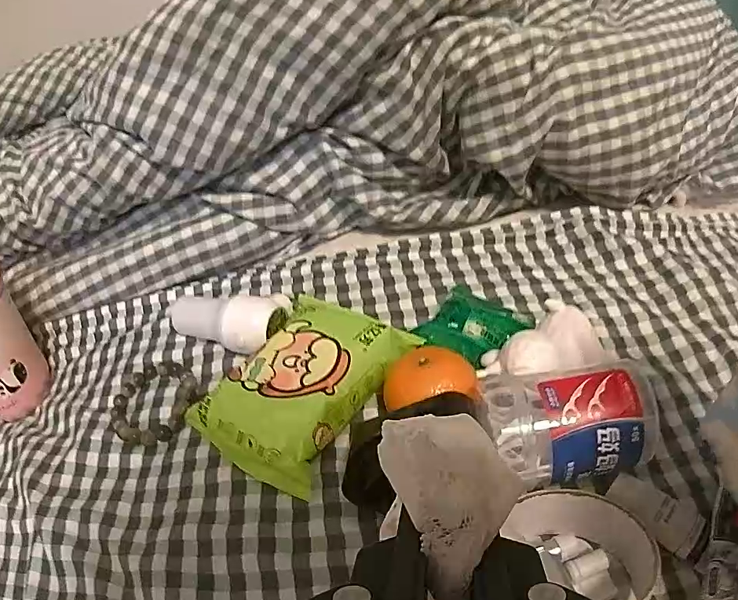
(1) How far is it from the rumpled checked duvet at pixel <383, 80> over to the spot at <54, 350>? If something is missing from the image, reply "null".
Solution: Around 40.2 centimetres.
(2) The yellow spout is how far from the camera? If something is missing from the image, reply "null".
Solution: null
(3) Where in the image do you see a green packet, and how far from the camera (in cm)? If something is missing from the image, reply "null".
Solution: <473, 323>, 32.3 centimetres
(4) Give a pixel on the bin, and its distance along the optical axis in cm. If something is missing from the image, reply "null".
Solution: null
(5) Depth to the spot at <190, 543>, please.
Solution: That's 23.6 centimetres.
